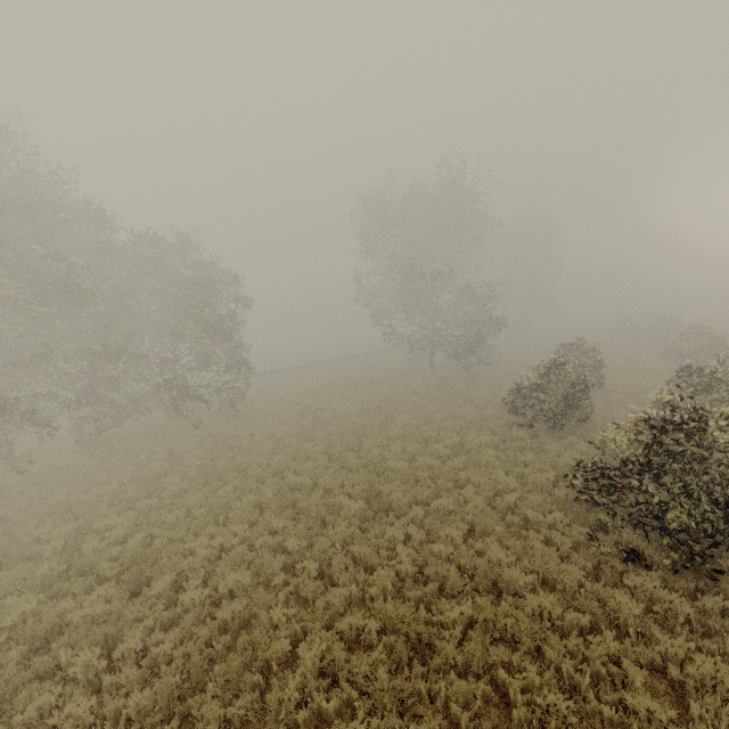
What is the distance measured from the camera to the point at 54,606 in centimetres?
819

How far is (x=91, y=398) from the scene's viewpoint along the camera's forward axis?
20.0 meters

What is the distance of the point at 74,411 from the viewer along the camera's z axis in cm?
1817

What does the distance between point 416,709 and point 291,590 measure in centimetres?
360

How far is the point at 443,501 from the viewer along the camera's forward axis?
1070 cm

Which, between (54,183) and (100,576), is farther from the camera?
(54,183)

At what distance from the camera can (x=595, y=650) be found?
6121 millimetres

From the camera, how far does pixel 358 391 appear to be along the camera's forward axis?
94.1 ft

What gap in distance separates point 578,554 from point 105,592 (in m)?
10.8

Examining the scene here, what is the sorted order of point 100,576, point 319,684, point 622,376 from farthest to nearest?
1. point 622,376
2. point 100,576
3. point 319,684

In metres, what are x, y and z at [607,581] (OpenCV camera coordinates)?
(5.17, 4.62, 7.75)

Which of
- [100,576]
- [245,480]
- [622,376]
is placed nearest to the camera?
[100,576]

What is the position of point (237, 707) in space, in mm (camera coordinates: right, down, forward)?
(-2004, 5418, 5750)

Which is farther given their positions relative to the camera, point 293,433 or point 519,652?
point 293,433

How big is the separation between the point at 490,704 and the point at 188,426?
2219cm

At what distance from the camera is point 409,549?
9.05 metres

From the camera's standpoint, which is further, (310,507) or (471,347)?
(471,347)

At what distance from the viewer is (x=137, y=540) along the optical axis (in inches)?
414

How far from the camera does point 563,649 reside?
5.95 m

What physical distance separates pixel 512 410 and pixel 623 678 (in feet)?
44.3

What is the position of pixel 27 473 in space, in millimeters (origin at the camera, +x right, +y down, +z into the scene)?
(-15742, 5087, 17047)
